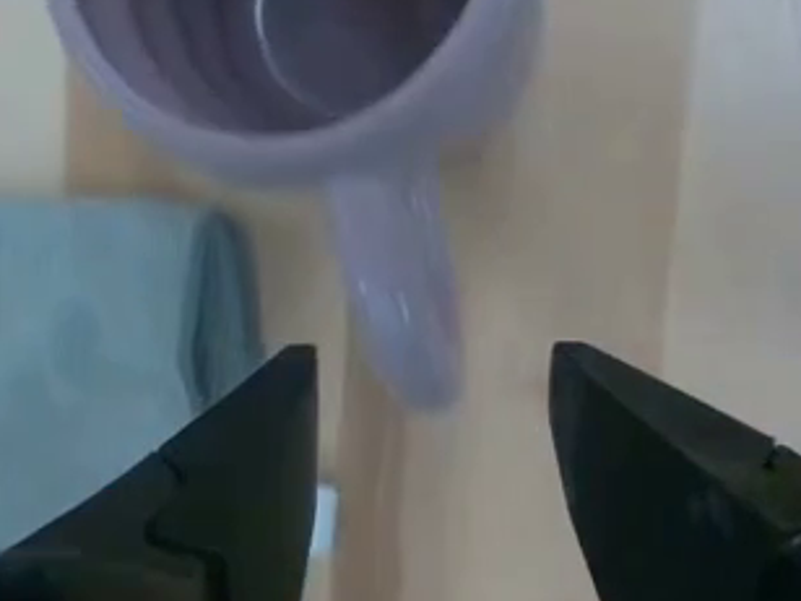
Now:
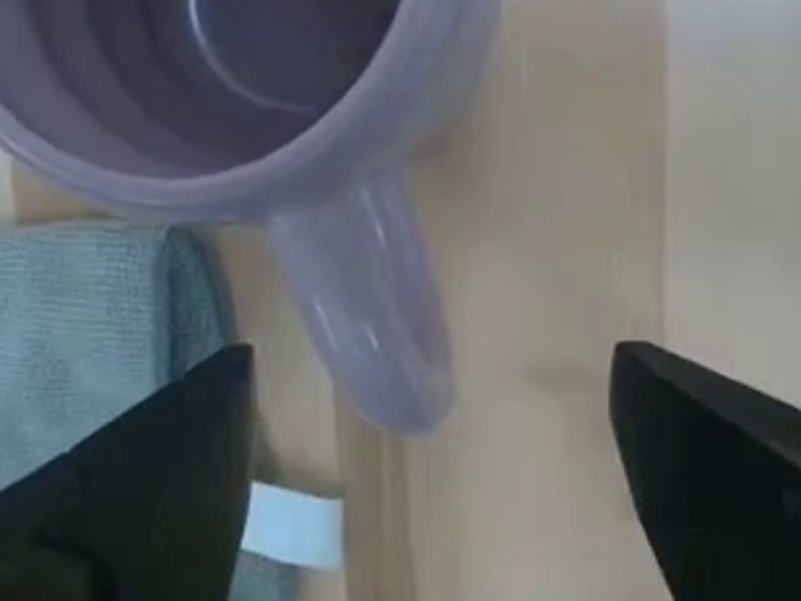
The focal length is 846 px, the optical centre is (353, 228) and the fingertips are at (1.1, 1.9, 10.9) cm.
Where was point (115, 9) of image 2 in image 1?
out of view
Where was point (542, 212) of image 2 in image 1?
[557, 239]
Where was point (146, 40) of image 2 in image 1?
[215, 28]
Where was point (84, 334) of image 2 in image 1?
[119, 306]
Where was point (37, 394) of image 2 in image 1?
[69, 359]
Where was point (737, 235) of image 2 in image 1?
[736, 281]
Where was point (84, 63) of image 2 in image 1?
[164, 37]
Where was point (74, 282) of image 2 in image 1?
[114, 254]
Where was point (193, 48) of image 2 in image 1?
[253, 41]
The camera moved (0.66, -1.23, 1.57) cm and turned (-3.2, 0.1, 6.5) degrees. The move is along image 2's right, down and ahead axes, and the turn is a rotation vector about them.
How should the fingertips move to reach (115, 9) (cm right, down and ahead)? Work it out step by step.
Match in image 1: out of view, so can't triangulate
Estimated depth ≈ 17.3 cm
Right of the camera = (x - centre x) · depth / focal length = (115 - 353) · 17.3 / 846 = -4.9 cm
Down from the camera = (y - centre y) · depth / focal length = (9 - 228) · 17.3 / 846 = -4.5 cm
From the fingertips = (right, down, depth) - fingertips = (-4.9, -4.5, 17.3) - (1.1, 1.9, 10.9) = (-6.0, -6.4, 6.4) cm
Between the fingers? no
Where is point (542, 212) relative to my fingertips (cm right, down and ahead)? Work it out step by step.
Match in image 1: (557, 239)
Lens distortion: small
Corrected for the turn = (557, 239) rotated by (3.2, -0.1, -6.5) degrees = (553, 169)
Disparity in y = 169 - 212 = -43 px
Pixels from centre = 169 - 228 = -59 px
Depth = (focal length · move down - pixels from centre · move ahead) / disparity = (846 · (-1.23) - (-59) · 1.57) / (-43) = (-1040.58 - (-92.63)) / (-43) = -947.95 / (-43) = 22.0 cm
Right of the camera = (x - centre x) · depth / focal length = (542 - 353) · 22.0 / 846 = 4.9 cm
Down from the camera = (y - centre y) · depth / focal length = (212 - 228) · 22.0 / 846 = -0.4 cm
From the fingertips = (right, down, depth) - fingertips = (4.9, -0.4, 22.0) - (1.1, 1.9, 10.9) = (3.8, -2.3, 11.1) cm
Between the fingers? no
